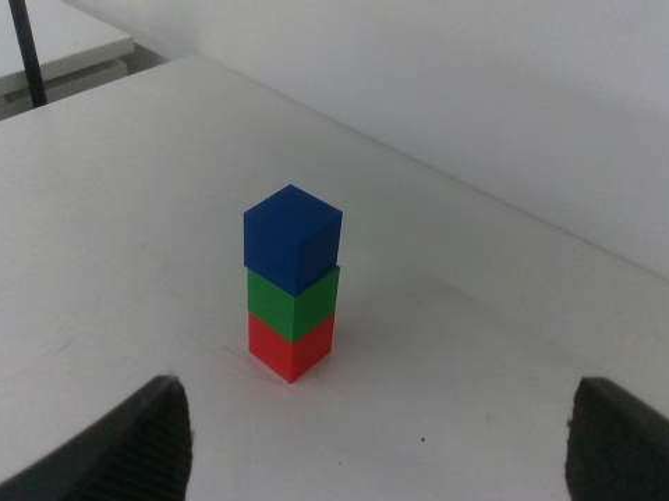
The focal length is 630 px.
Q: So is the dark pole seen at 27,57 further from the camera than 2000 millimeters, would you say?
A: nope
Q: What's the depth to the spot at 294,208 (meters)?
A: That's 0.449 meters.
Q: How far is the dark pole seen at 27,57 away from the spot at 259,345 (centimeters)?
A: Roughly 57.4 centimeters.
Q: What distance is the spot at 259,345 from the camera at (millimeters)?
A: The depth is 520 millimeters.
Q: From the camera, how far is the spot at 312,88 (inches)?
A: Maybe 34.4 inches.
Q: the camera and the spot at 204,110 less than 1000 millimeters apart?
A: yep
